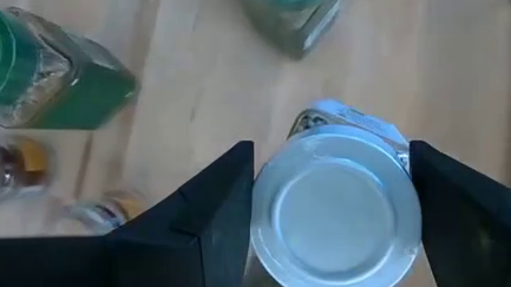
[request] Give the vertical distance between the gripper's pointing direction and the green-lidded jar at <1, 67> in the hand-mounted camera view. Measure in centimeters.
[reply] up: 1.5
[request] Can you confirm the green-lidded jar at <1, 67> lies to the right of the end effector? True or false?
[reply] false
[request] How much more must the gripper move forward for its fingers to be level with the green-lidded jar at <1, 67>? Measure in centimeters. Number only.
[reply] 3.9
